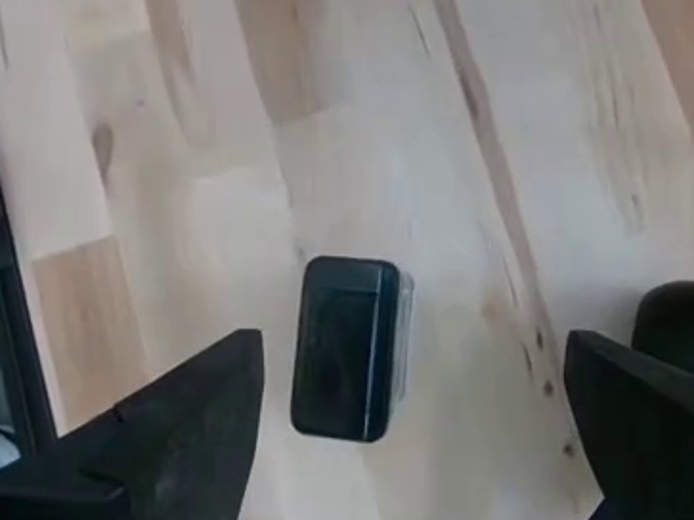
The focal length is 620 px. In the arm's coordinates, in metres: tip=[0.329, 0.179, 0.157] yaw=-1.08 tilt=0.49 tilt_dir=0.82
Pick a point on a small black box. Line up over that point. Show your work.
Small black box: at (352, 346)
Going straight down, the gripper lands at: (448, 328)
Offset right in the picture ≈ -0.028 m
Offset up in the picture ≈ -0.003 m
Picture right, in the arm's axes = (cos(yaw), sin(yaw)) = (cos(-1.08), sin(-1.08)) = (0.471, -0.882)
Picture up, in the arm's axes = (-sin(yaw), cos(yaw)) = (0.882, 0.471)
Move = offset right * picture right + offset up * picture up = -0.028 * (0.471, -0.882) + (-0.003) * (0.882, 0.471) = (-0.016, 0.023) m
Goal = tip + move = (0.329, 0.179) + (-0.016, 0.023) = (0.313, 0.202) m
Length of the move = sqrt((-0.016)^2 + 0.023^2) = 0.028 m
Lined up before moving (within 0.02 m)? 0.028 >= 0.02, so no
